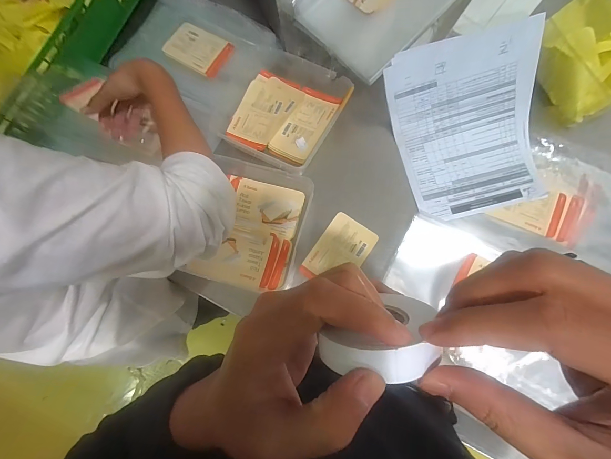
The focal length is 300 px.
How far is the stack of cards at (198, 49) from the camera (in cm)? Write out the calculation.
Edge pixels: (172, 34), (225, 63)
Physical span ~ 12.3 cm
Apparent span = sqrt((225 - 172)**2 + (63 - 34)**2) = 60 px
Distance from the camera = focal length * physical span / apparent span = 300 * 12.3 / 60 = 61.5 cm
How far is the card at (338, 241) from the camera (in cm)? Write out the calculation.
Edge pixels: (351, 217), (307, 278)
Physical span ~ 12.9 cm
Apparent span = sqrt((351 - 307)**2 + (278 - 217)**2) = 75 px
Distance from the camera = focal length * physical span / apparent span = 300 * 12.9 / 75 = 51.6 cm
